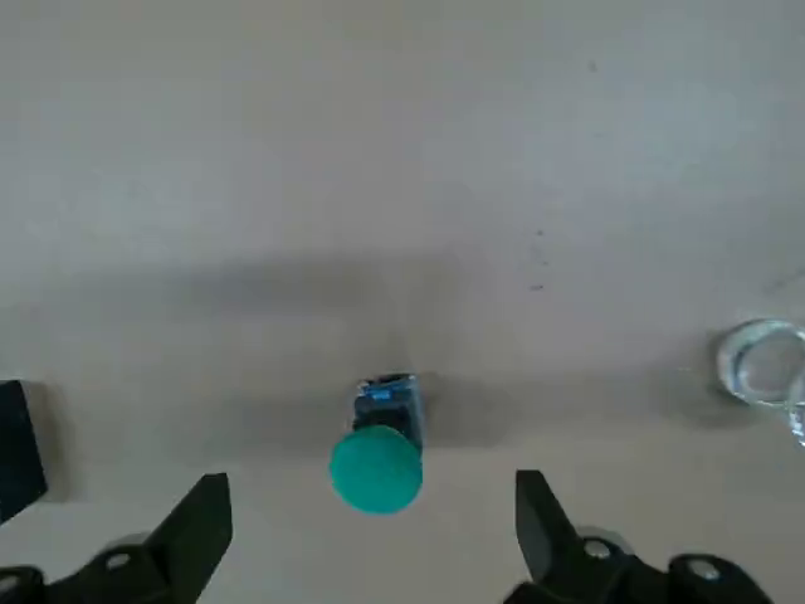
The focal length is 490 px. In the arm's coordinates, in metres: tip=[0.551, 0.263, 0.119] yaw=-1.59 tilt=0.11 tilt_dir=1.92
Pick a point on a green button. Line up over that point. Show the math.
Green button: at (376, 468)
Spot straight below the gripper: (409, 372)
Offset right in the picture ≈ -0.008 m
Offset up in the picture ≈ -0.020 m
Picture right, in the arm's axes = (cos(yaw), sin(yaw)) = (cos(-1.59), sin(-1.59)) = (-0.019, -1.000)
Picture up, in the arm's axes = (-sin(yaw), cos(yaw)) = (1.000, -0.019)
Move = offset right · picture right + offset up · picture up = -0.008 · (-0.019, -1.000) + (-0.020) · (1.000, -0.019) = (-0.020, 0.008) m
Target = tip + move = (0.551, 0.263) + (-0.020, 0.008) = (0.531, 0.271) m
Length of the move = √((-0.020)² + 0.008²) = 0.022 m
Already lined up (within 0.02 m)? 0.022 ≥ 0.02, so no
